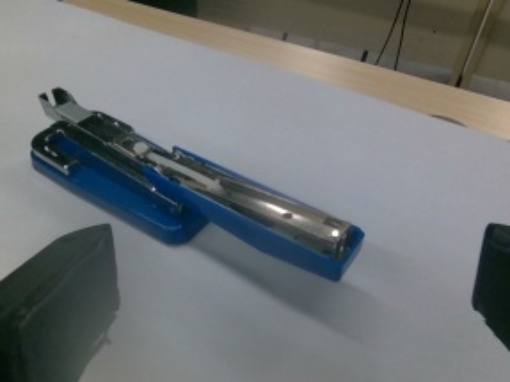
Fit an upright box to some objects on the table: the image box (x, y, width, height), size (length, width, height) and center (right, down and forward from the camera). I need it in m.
blue stapler: [32, 89, 332, 192]; [0.206, 0.040, 0.040]; [-0.048, 0.000, 0.204] m

